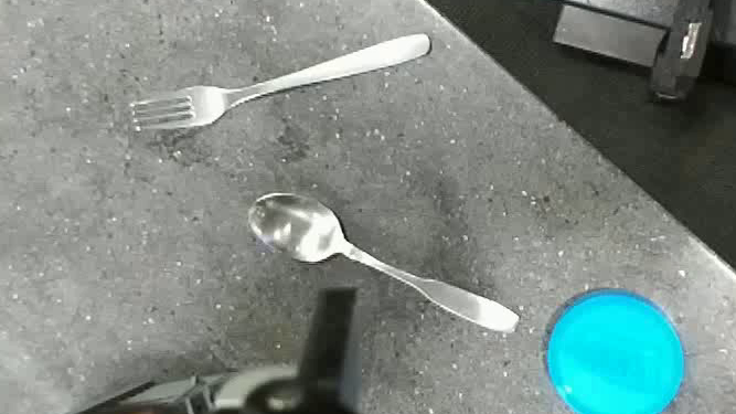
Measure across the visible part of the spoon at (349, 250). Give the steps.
True span ≈ 16.7 cm
Endpoints: (254, 203), (511, 331)
Span in pixels = √((511 - 254)² + (331 - 203)²) = 287 px
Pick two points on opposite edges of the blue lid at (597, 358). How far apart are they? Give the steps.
True span ≈ 7.2 cm
Endpoints: (547, 358), (683, 358)
Span in pixels = 683 - 547 = 136 px
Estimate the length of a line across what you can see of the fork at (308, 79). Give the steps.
True span ≈ 19.1 cm
Endpoints: (133, 121), (428, 51)
Span in pixels = √((428 - 133)² + (121 - 51)²) = 303 px
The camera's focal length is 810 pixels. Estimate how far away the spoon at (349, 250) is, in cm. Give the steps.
Depth = focal length · true span / span in pixels = 810 · 16.7 / 287 = 47.1 cm
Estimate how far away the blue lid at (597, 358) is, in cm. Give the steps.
Depth = focal length · true span / span in pixels = 810 · 7.2 / 136 = 42.9 cm
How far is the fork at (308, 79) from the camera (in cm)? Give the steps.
Depth = focal length · true span / span in pixels = 810 · 19.1 / 303 = 51.1 cm
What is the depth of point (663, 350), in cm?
43.6
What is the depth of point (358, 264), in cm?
48.6
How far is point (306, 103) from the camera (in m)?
0.482
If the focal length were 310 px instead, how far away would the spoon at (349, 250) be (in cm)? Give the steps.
Depth = focal length · true span / span in pixels = 310 · 16.7 / 287 = 18.0 cm
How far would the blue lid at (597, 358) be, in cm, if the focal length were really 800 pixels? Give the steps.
Depth = focal length · true span / span in pixels = 800 · 7.2 / 136 = 42.4 cm
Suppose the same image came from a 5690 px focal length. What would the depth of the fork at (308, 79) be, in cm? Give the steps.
Depth = focal length · true span / span in pixels = 5690 · 19.1 / 303 = 358.7 cm
